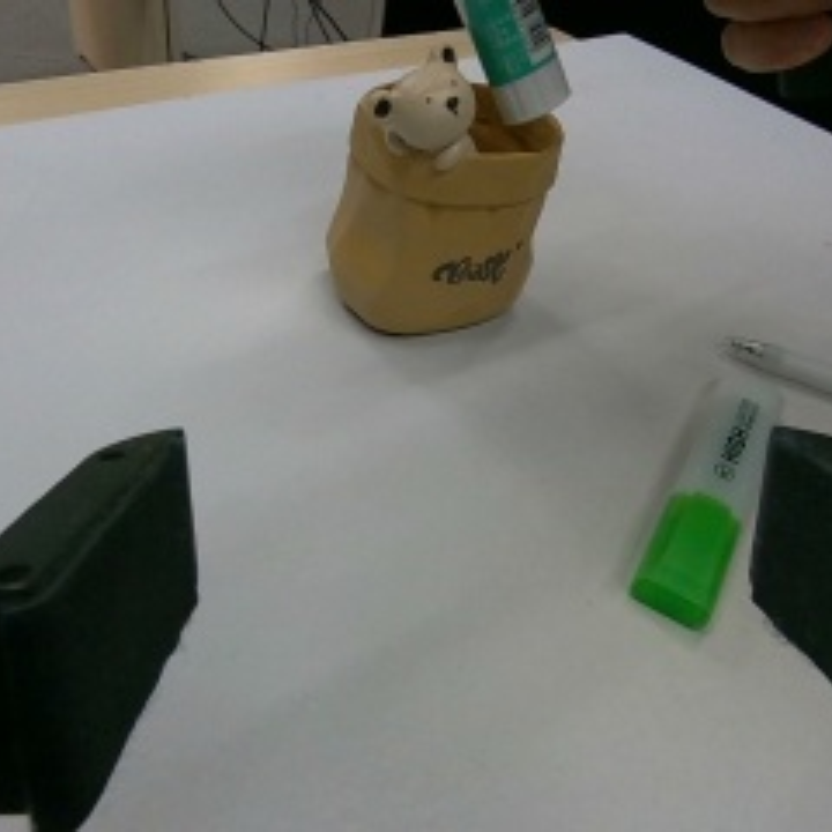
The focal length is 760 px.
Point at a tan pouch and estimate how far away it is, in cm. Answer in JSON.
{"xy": [428, 240], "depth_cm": 27.2}
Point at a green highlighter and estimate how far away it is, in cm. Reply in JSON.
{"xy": [715, 494], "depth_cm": 24.8}
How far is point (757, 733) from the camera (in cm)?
20.6
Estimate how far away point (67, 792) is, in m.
0.07
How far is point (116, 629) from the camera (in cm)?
7.4
